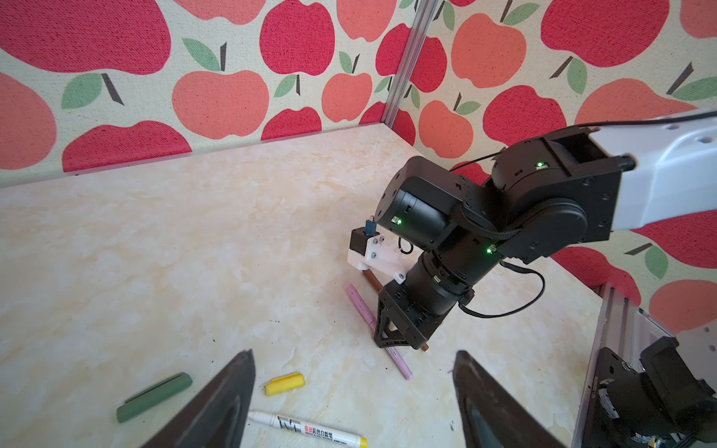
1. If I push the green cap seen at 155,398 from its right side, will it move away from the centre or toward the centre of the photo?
away from the centre
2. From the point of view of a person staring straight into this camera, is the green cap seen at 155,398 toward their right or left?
right
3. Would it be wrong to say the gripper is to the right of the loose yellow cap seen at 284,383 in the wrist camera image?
no
